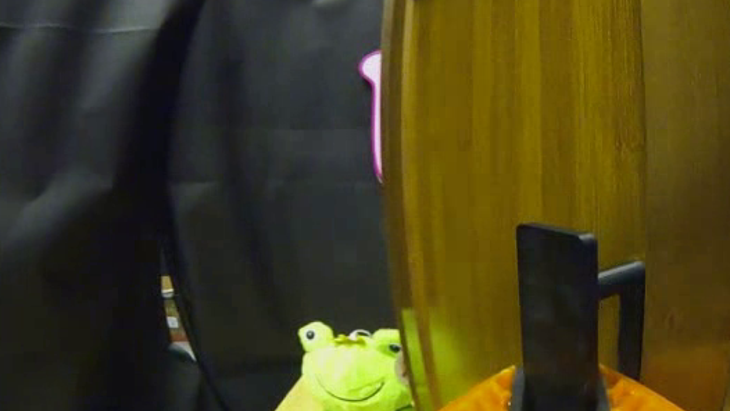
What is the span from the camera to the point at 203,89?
0.657 m

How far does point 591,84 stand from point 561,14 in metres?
0.039

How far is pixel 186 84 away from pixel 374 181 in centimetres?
36.5

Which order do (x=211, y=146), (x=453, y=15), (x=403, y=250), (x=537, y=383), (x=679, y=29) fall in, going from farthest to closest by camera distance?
(x=211, y=146) > (x=403, y=250) > (x=453, y=15) > (x=537, y=383) > (x=679, y=29)

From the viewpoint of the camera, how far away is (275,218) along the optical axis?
0.774 m

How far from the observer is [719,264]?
0.289 feet

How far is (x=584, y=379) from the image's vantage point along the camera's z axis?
97mm

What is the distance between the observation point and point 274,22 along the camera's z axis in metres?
0.716

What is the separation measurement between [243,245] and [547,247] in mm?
681

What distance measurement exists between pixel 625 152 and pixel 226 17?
2.354 ft

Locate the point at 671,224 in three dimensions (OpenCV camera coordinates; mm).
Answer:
(83, 8, 102)

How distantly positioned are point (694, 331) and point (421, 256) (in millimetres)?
248

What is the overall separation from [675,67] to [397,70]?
259mm

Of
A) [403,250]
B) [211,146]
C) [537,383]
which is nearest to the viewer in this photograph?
[537,383]

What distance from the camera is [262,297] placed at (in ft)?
2.510

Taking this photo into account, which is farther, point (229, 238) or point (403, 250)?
point (229, 238)

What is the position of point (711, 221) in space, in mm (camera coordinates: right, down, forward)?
(88, 7, 90)

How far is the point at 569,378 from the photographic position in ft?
0.333

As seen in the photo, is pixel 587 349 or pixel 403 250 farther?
pixel 403 250

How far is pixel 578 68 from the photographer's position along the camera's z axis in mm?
144

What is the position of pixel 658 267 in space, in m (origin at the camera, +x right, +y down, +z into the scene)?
(0.082, 0.023, 0.107)

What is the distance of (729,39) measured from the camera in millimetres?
76
